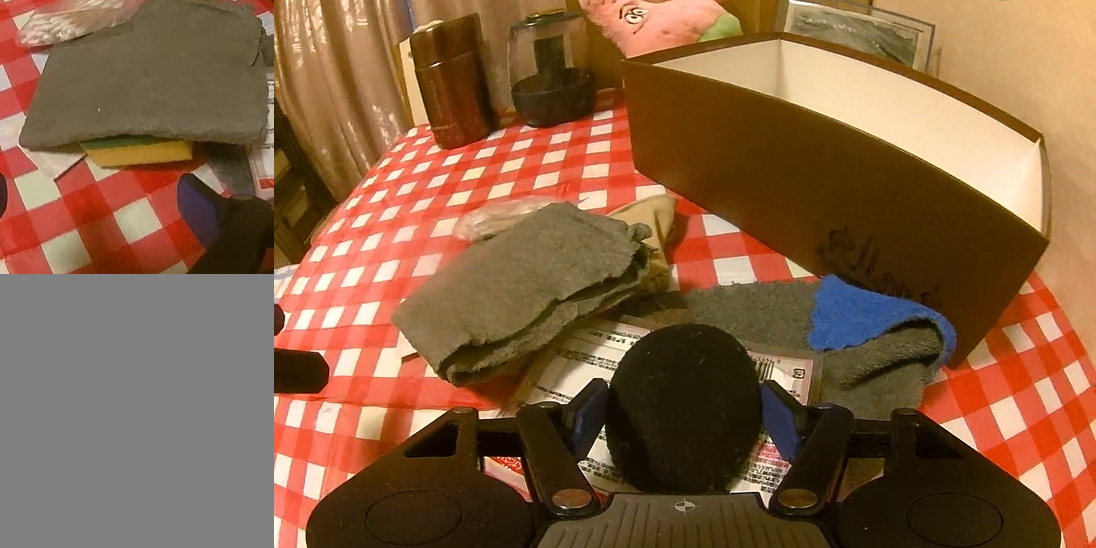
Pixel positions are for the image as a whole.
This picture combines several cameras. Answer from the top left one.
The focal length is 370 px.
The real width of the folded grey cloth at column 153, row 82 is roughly 15.6 cm.
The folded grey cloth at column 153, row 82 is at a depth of 22.2 cm.
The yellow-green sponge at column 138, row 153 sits 22.5 cm from the camera.
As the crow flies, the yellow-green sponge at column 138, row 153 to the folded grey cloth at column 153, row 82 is 4.5 cm.
